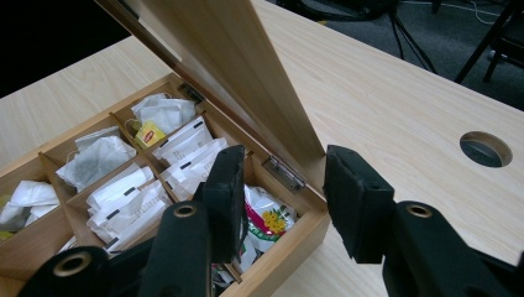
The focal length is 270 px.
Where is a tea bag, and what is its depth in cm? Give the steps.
Position in the image: (99, 159)
Opposite edges: (86, 148), (104, 175)
Size in pixels = √((104 − 86)² + (175 − 148)²) = 32 px
Real size ≈ 3.0 cm
Depth = focal length × real size ÷ size in pixels = 270 × 3.0 ÷ 32 = 25.3 cm
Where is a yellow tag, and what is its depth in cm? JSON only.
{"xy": [150, 134], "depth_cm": 26.6}
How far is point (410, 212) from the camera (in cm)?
6.7
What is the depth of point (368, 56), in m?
0.41
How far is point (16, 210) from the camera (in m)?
0.24
